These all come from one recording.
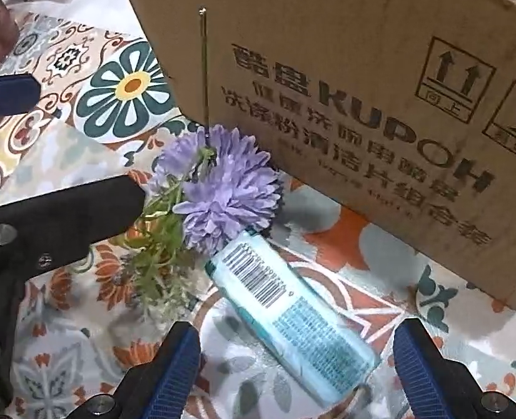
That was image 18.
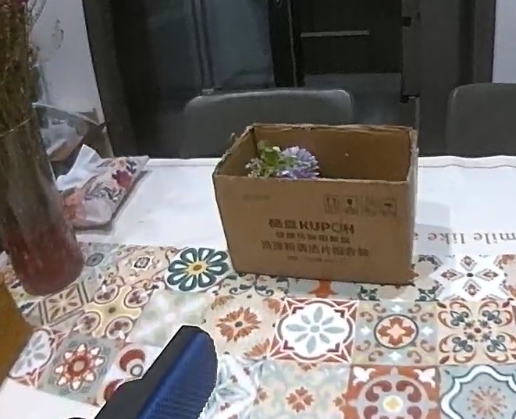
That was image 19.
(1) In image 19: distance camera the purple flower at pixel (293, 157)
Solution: 64.3 centimetres
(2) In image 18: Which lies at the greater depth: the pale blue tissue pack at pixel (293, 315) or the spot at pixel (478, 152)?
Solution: the pale blue tissue pack at pixel (293, 315)
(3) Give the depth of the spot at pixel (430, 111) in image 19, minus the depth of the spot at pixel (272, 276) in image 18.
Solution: 171.1 centimetres
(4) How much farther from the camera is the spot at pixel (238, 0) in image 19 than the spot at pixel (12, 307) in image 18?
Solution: 164.2 centimetres
